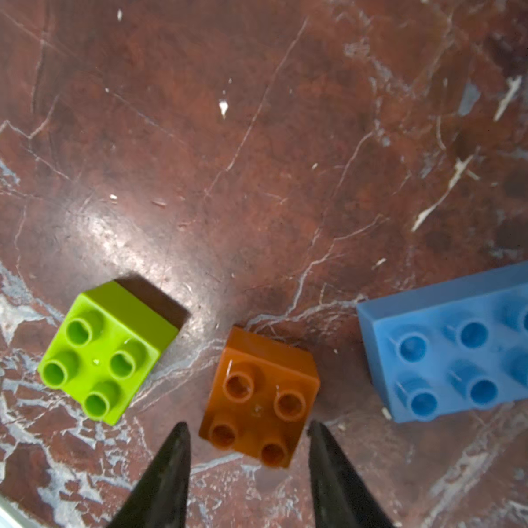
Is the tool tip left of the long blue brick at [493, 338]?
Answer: yes
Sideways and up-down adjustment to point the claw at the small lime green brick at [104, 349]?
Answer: left by 4.7 cm, up by 2.2 cm
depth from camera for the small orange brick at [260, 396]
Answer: 9.2 cm
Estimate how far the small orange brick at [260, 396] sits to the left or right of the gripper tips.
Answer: right by 0.3 cm
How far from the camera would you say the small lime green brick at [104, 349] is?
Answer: 9.6 cm
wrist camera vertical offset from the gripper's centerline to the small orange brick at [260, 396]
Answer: up by 1.3 cm
